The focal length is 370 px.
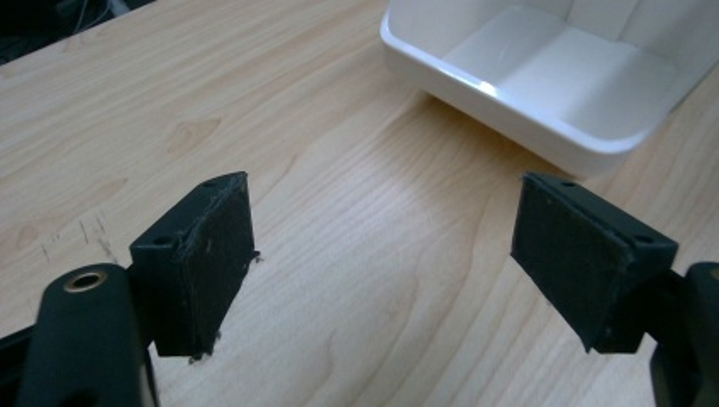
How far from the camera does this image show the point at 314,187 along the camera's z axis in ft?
0.69

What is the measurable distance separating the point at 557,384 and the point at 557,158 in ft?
0.32

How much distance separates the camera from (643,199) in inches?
7.54

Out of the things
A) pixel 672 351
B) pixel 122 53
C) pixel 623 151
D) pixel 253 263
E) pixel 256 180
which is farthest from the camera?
pixel 122 53

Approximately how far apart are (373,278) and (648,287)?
118mm

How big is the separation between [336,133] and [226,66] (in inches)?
4.49

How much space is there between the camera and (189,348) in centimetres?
7.6

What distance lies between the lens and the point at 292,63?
0.27 m

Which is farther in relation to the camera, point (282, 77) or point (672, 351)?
point (282, 77)

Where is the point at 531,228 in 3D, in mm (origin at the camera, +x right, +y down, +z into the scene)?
(46, 6, 98)

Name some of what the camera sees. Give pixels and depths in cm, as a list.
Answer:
- drawer (543,80): 24.2 cm

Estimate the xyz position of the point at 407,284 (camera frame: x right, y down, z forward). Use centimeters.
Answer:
(2.3, 3.8, 17.5)

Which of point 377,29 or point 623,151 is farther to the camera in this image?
point 377,29

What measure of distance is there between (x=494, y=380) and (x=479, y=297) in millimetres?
35

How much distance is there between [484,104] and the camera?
0.17 meters

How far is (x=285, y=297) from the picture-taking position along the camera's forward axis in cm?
17.5

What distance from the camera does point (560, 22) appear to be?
0.889ft

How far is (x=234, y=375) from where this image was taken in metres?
0.16
